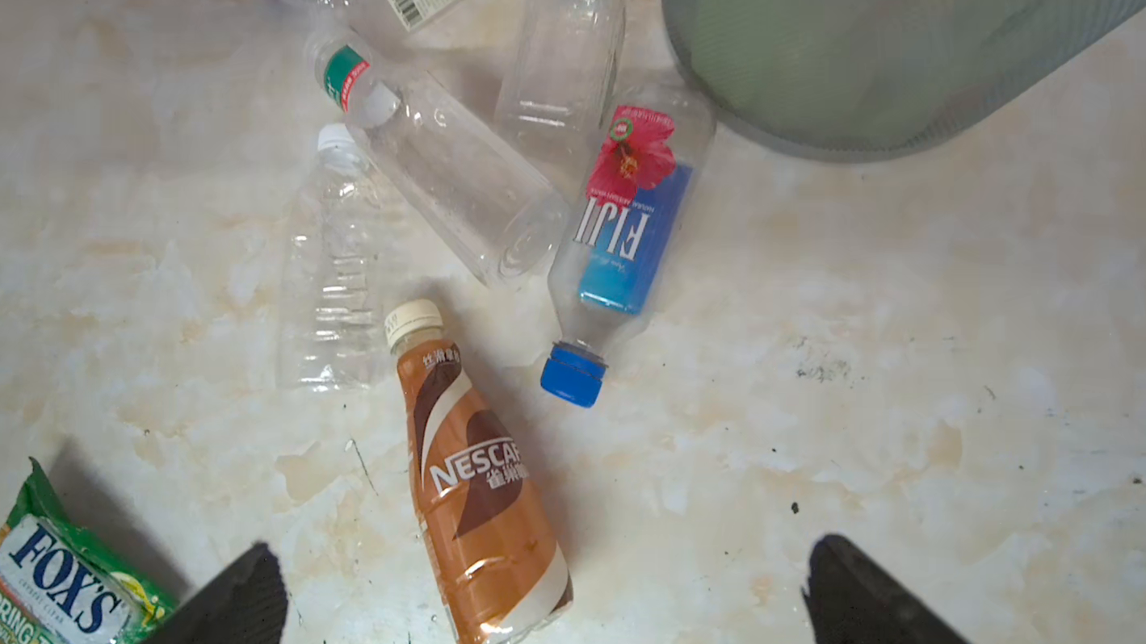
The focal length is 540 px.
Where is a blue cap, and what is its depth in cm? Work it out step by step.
Location: (574, 372)
Edge pixels: (546, 362), (601, 388)
Span in the image = sqrt((601 - 546)**2 + (388 - 362)**2) = 61 px
True span ~ 3.0 cm
Depth = focal length * true span / span in the image = 540 * 3.0 / 61 = 26.6 cm
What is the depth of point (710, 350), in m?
0.300
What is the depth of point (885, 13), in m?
0.189
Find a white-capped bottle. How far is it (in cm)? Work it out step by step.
Location: (493, 207)
Edge pixels: (390, 182), (469, 110)
Span in the image = sqrt((469 - 390)**2 + (182 - 110)**2) = 107 px
True span ~ 5.9 cm
Depth = focal length * true span / span in the image = 540 * 5.9 / 107 = 29.8 cm
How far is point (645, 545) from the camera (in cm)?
28.5
